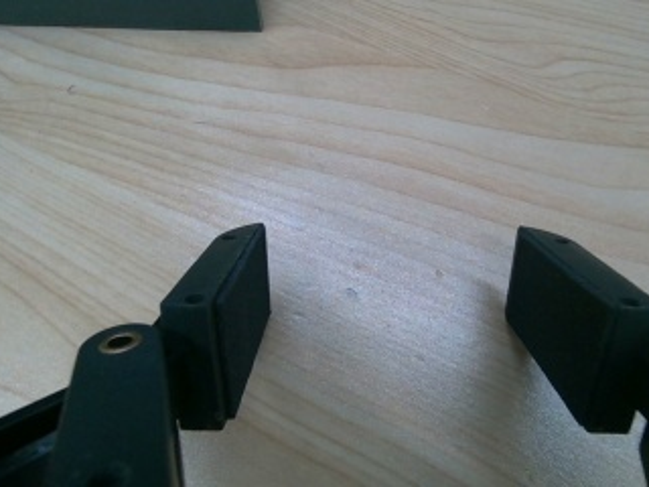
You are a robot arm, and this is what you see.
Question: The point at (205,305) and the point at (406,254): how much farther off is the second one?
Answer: ~4.8 centimeters

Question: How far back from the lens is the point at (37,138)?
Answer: ~14.0 centimeters

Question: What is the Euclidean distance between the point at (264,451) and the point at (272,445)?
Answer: ~0.2 centimeters

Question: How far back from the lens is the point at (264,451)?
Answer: ~9.3 centimeters

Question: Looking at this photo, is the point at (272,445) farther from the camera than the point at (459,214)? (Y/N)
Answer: N

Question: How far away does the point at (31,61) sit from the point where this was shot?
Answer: ~15.8 centimeters

